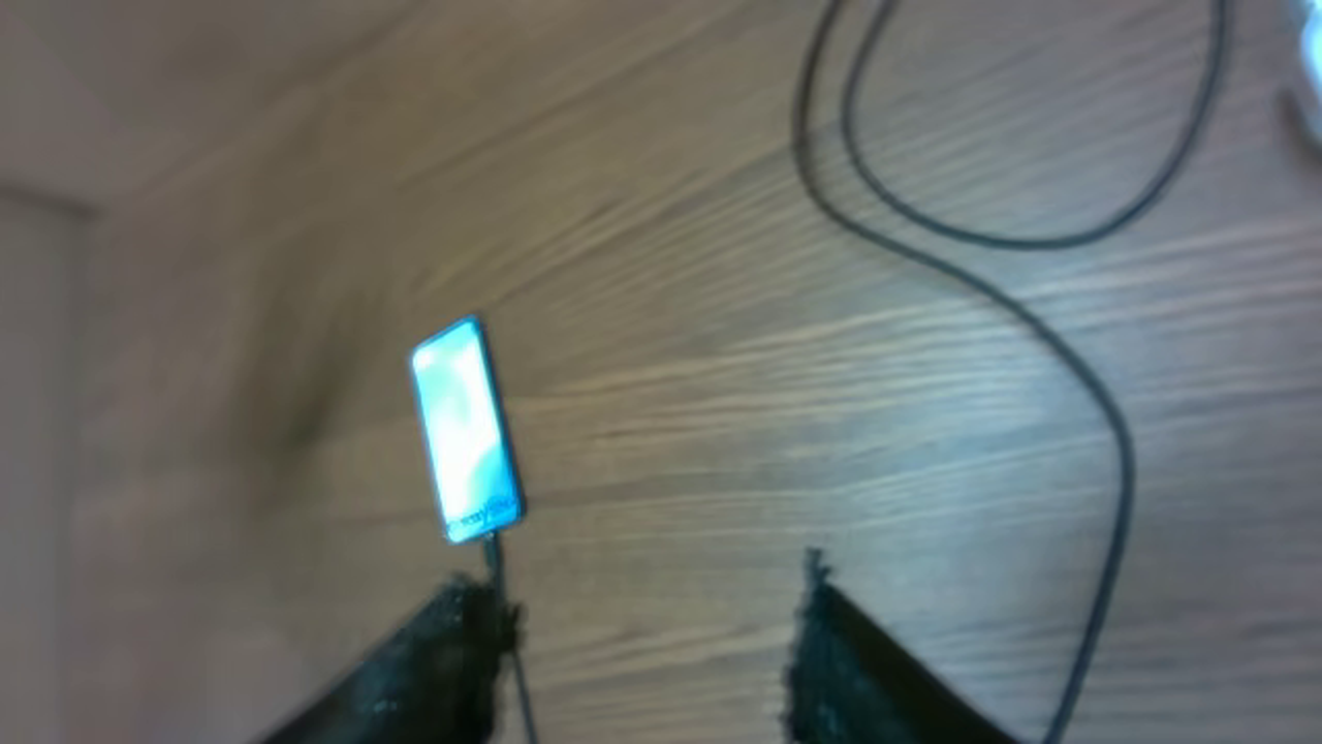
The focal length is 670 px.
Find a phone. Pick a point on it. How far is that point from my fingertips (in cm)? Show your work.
Where the fingertips would meet: pixel (653, 615), depth ~ 9.5 cm
Phone: pixel (480, 499), depth ~ 48.7 cm
Forward = object depth - fingertip depth = 48.7 - 9.5 = 39.2 cm
Right of the fingertips ~ -12.7 cm
Down from the fingertips ~ 6.0 cm
Straight-line distance = sqrt(forward**2 + right**2 + down**2) = sqrt(39.2**2 + (-12.7)**2 + 6.0**2) = 41.6 cm
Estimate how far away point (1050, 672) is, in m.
0.312
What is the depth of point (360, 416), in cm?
57.8
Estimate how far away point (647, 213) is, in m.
0.453
